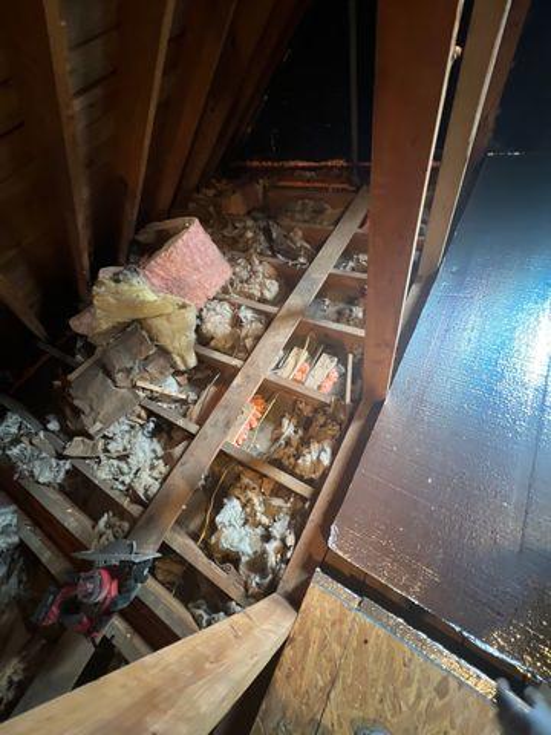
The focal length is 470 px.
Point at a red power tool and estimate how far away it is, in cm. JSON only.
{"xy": [97, 588], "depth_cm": 127.4}
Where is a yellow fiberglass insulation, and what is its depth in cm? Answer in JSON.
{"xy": [146, 310], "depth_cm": 182.1}
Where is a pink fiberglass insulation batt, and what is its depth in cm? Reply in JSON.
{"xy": [189, 265], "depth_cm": 198.3}
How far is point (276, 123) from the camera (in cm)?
270.2
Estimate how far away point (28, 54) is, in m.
1.360
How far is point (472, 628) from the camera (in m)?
1.195
